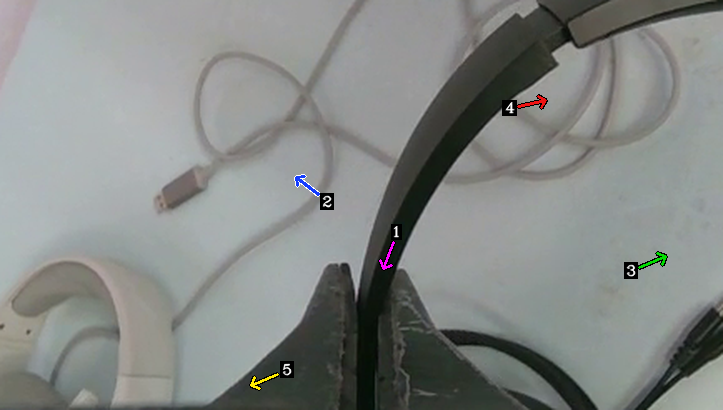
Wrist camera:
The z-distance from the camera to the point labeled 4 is 0.394m.
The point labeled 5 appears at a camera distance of 0.086m.
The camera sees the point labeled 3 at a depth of 0.357m.
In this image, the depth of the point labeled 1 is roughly 0.119m.
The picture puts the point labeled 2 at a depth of 0.476m.
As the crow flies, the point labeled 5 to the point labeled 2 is 0.393m.
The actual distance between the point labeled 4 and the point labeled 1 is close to 0.300m.
